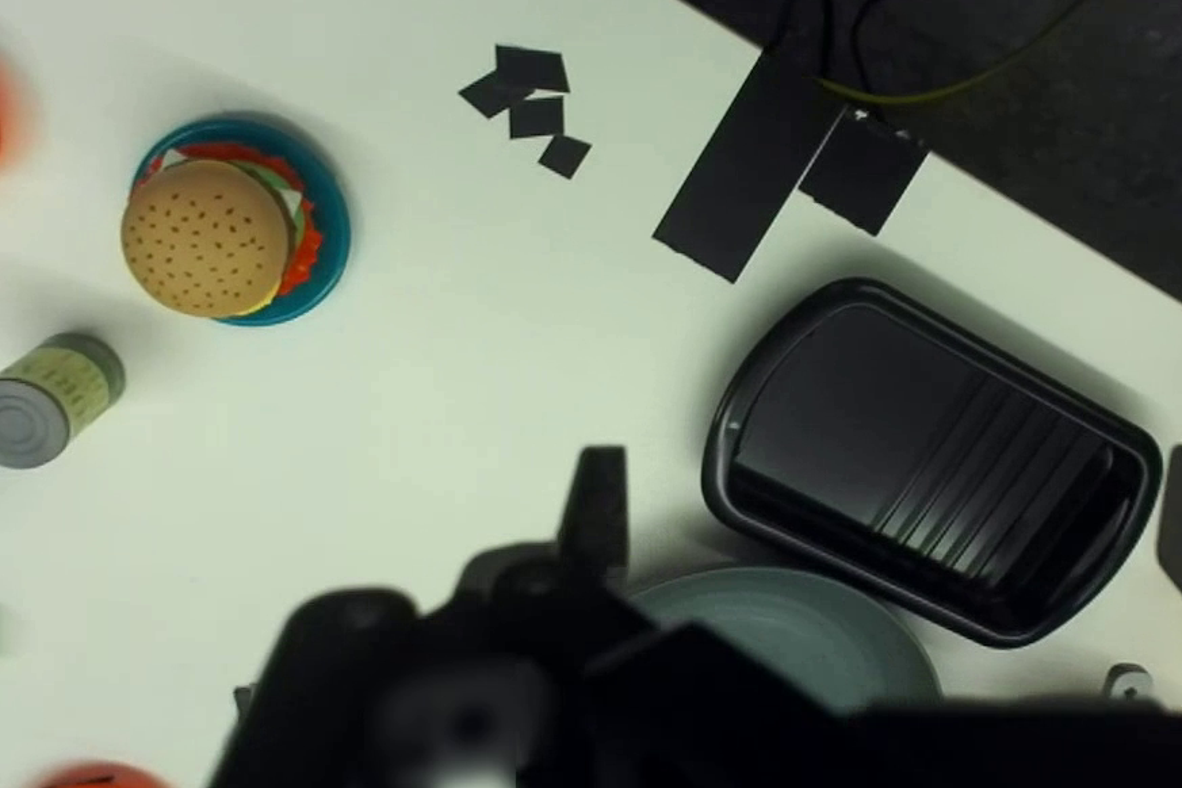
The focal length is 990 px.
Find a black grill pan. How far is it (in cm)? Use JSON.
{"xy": [871, 431], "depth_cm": 54.6}
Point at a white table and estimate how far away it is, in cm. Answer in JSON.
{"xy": [438, 404], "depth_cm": 52.4}
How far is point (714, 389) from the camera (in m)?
0.539
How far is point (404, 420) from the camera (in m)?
0.524
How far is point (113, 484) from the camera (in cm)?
51.7
